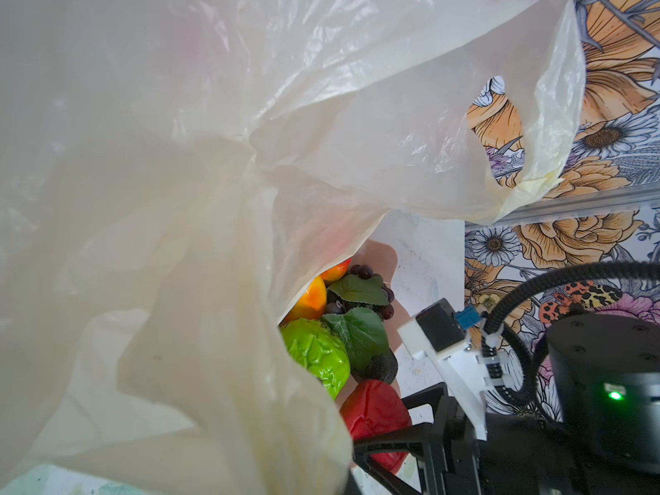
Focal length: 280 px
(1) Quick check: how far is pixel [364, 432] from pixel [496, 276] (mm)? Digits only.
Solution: 739
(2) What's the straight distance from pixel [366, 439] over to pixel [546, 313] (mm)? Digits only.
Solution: 709
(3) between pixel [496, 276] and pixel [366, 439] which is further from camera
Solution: pixel [496, 276]
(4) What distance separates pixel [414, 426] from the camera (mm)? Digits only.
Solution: 222
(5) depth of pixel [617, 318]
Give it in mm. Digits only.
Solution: 186
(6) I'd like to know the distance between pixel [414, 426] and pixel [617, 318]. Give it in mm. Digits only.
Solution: 145
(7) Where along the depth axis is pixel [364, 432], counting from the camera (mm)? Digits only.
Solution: 260
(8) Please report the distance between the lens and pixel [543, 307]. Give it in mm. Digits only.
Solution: 754
